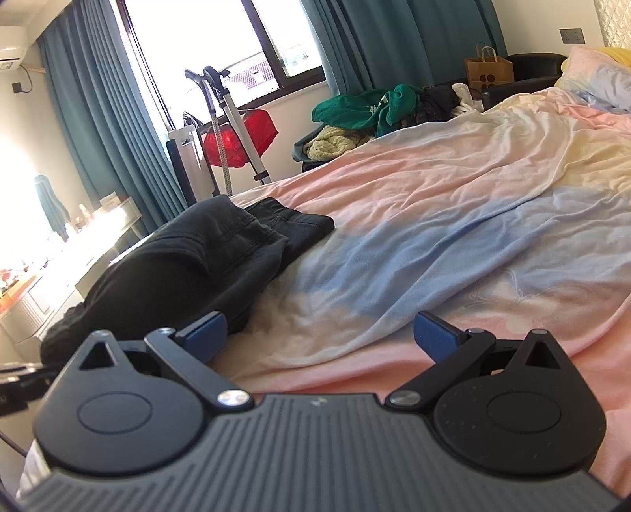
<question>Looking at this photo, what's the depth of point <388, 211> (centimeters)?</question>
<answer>44.0</answer>
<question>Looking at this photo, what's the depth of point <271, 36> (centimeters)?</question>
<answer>151.9</answer>
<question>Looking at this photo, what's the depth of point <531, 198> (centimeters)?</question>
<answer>33.9</answer>
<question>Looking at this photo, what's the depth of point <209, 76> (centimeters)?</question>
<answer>94.2</answer>
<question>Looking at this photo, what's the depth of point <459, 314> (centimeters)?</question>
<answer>23.4</answer>
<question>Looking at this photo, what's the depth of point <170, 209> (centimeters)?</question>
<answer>176.0</answer>
